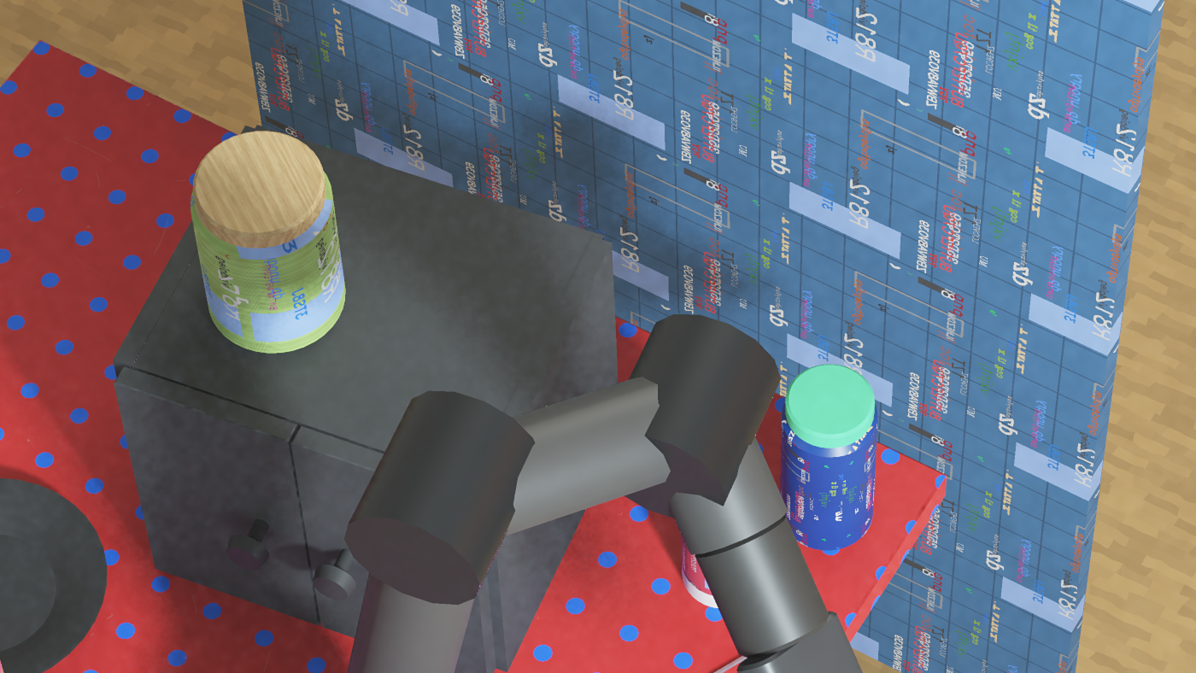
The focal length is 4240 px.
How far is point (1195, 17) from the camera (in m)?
3.99
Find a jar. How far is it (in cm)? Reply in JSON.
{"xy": [267, 242], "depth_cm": 251.9}
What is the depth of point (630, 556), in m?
2.79
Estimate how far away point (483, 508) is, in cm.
223.2
